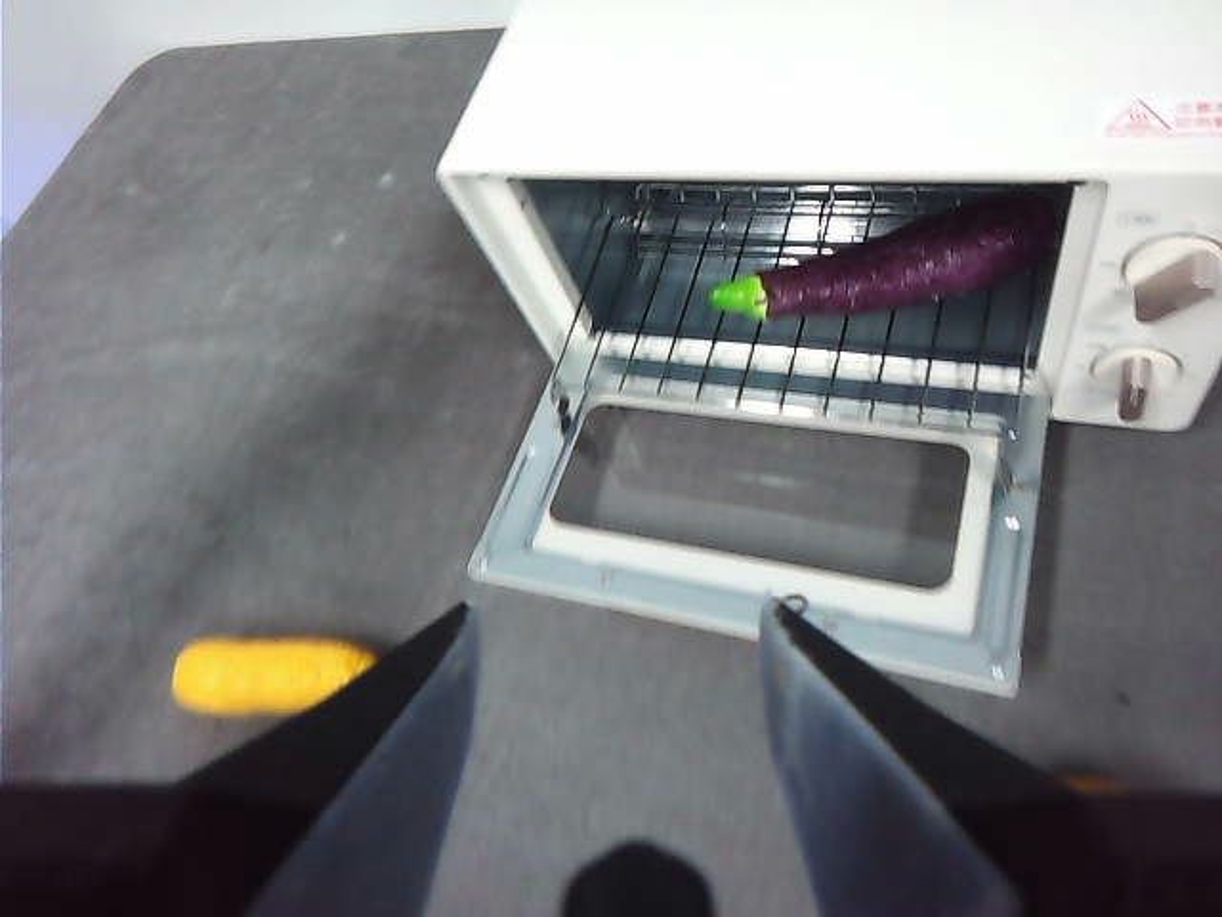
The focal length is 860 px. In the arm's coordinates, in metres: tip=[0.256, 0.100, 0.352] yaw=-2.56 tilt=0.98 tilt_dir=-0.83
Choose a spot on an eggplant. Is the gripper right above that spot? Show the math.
Eggplant: at (898, 264)
Going straight down, the gripper lands at: (782, 903)
Gap right in the image ~ 0.093 m
Gap up in the image ~ 0.265 m
Image right, in the arm's axes = (cos(yaw), sin(yaw)) = (cos(-2.56), sin(-2.56)) = (-0.836, -0.549)
Image up, in the arm's axes = (-sin(yaw), cos(yaw)) = (0.549, -0.836)
Move = gap right * image right + gap up * image up = 0.093 * (-0.836, -0.549) + 0.265 * (0.549, -0.836) = (0.068, -0.273) m
New position = tip + move = (0.256, 0.100) + (0.068, -0.273) = (0.324, -0.173) m
Length of the move = sqrt(0.068**2 + (-0.273)**2) = 0.281 m
Lined up (within 0.02 m)? 0.281 >= 0.02, so no
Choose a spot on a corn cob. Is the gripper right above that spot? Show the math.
Corn cob: at (273, 673)
Going straight down, the gripper lands at: (782, 903)
Gap right in the image ~ -0.275 m
Gap up in the image ~ 0.119 m
Image right, in the arm's axes = (cos(yaw), sin(yaw)) = (cos(-2.56), sin(-2.56)) = (-0.836, -0.549)
Image up, in the arm's axes = (-sin(yaw), cos(yaw)) = (0.549, -0.836)
Move = gap right * image right + gap up * image up = -0.275 * (-0.836, -0.549) + 0.119 * (0.549, -0.836) = (0.295, 0.051) m
New position = tip + move = (0.256, 0.100) + (0.295, 0.051) = (0.551, 0.151) m
Length of the move = sqrt(0.295**2 + 0.051**2) = 0.299 m
Lined up (within 0.02 m)? 0.299 >= 0.02, so no
